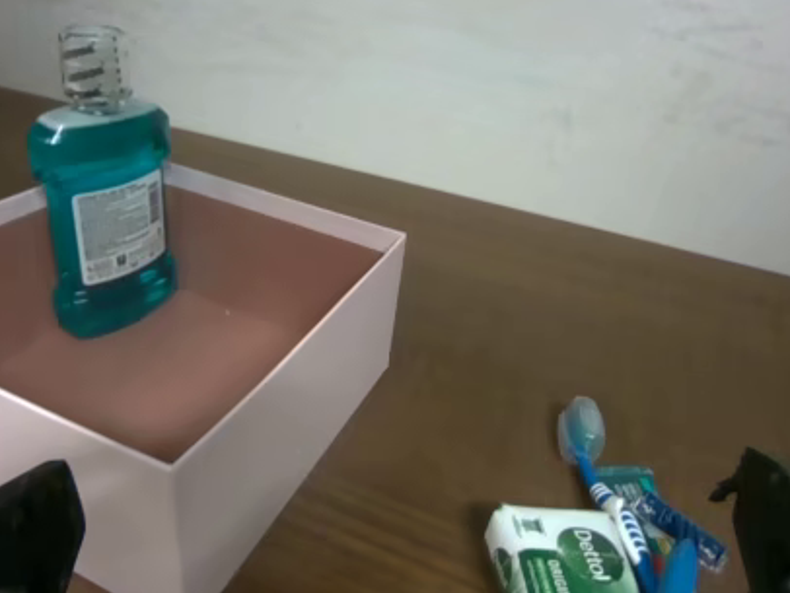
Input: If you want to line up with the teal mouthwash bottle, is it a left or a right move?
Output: left
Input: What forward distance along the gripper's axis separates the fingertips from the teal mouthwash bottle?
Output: approx. 24.8 centimeters
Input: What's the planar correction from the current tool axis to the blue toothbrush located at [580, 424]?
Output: right by 10.2 centimeters / down by 14.2 centimeters
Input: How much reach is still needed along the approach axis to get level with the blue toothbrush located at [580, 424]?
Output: approx. 19.4 centimeters
